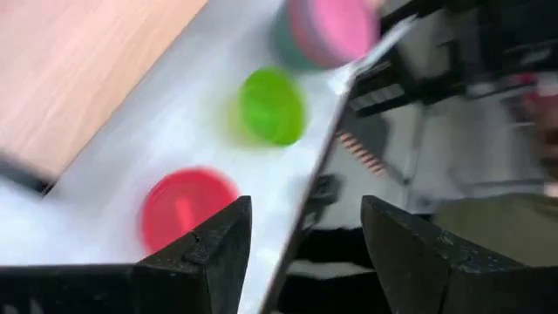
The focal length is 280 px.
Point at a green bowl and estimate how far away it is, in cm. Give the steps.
Position in the image: (272, 104)
Edges: (272, 68), (272, 142)
Size in the image = 142 − 68 = 74 px
True size ≈ 11.8 cm
Distance from the camera = focal length × true size / size in the image = 280 × 11.8 / 74 = 44.6 cm
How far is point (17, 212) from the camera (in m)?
0.27
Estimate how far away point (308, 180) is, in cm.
52.6
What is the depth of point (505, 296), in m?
0.05
